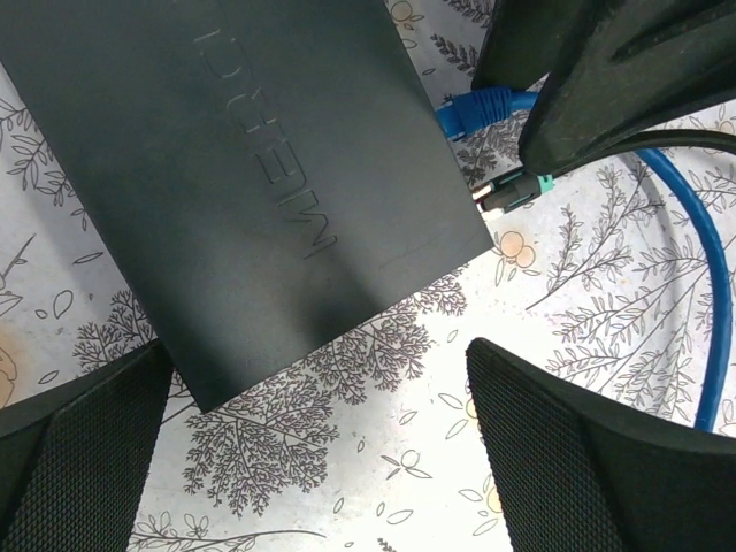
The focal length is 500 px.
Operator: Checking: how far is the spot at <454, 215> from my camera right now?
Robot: 15.1 centimetres
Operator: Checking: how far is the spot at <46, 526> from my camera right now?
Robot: 7.8 centimetres
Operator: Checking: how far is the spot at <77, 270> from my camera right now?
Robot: 13.9 centimetres
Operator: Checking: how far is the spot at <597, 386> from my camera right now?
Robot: 20.3 centimetres
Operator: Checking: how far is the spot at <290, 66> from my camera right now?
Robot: 13.4 centimetres
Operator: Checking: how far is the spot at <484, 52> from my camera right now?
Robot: 16.7 centimetres
